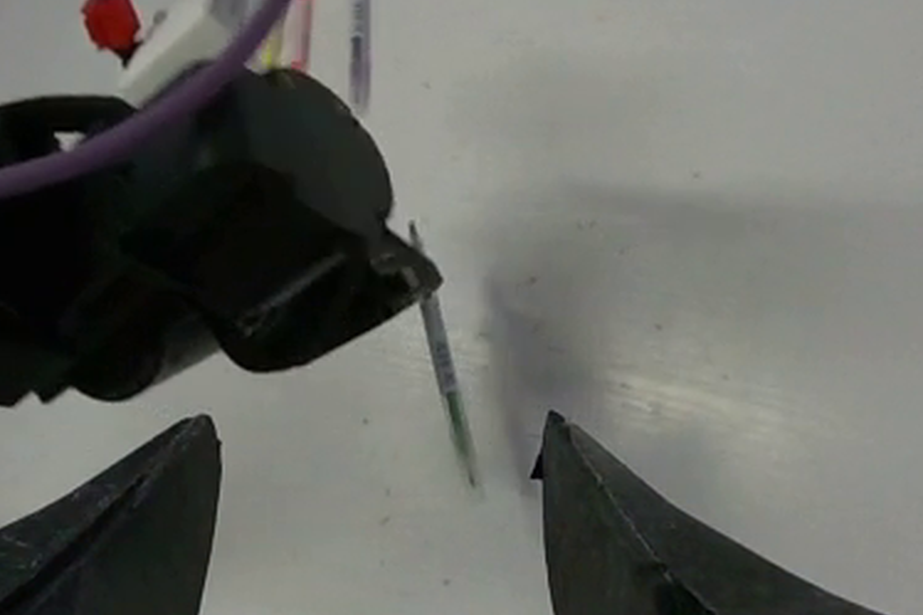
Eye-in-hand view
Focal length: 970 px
Operator: Hey, is the grey pen at pixel (435,332) within 200 mm of your fingertips right now? Write 1 for yes and 0 for no.
Robot: 0
